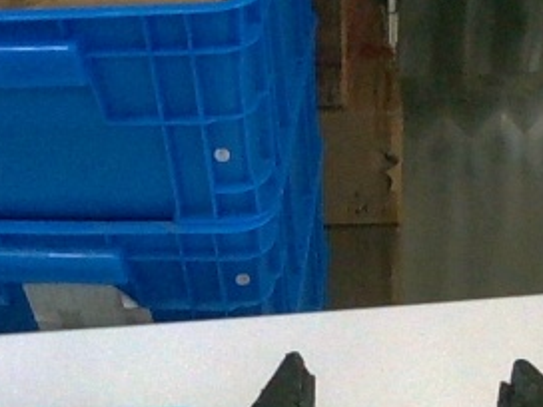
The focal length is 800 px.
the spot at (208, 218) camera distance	57 centimetres
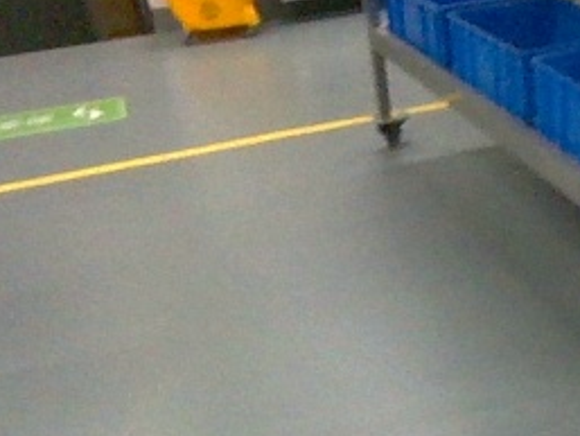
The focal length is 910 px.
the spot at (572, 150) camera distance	183 centimetres
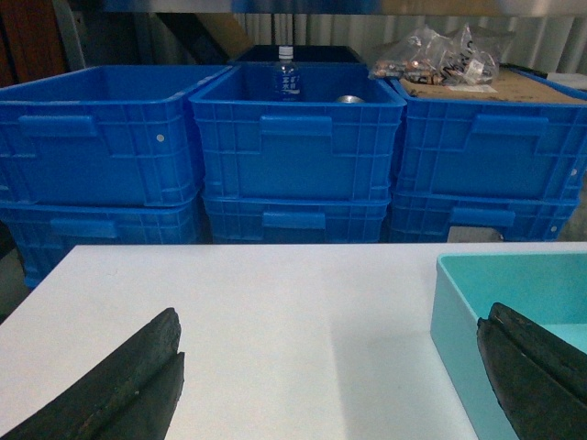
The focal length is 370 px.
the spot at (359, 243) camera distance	65 centimetres
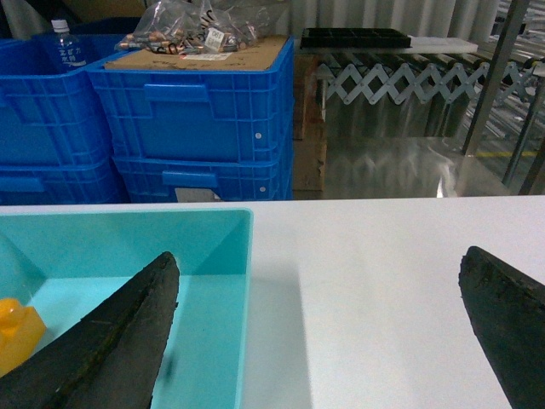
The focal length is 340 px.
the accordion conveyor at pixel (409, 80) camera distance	141 centimetres
